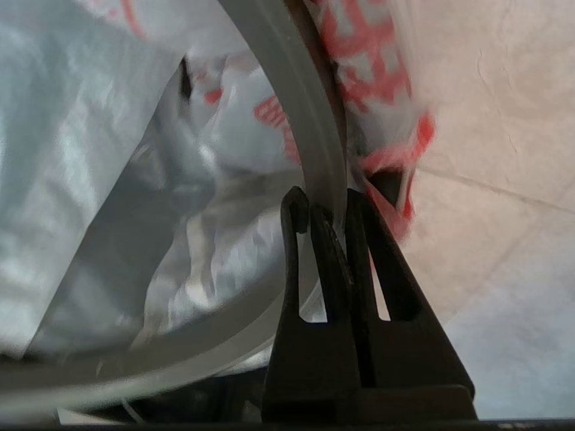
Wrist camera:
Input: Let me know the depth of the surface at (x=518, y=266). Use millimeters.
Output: 473 mm
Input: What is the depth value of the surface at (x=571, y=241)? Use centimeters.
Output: 43.4 cm
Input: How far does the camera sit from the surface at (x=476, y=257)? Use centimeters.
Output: 47.7 cm
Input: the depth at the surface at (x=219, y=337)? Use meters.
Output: 0.175 m
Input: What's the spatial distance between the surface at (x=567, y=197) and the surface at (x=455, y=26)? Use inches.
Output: 9.0 in
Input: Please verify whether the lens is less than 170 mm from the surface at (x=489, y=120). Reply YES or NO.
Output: NO
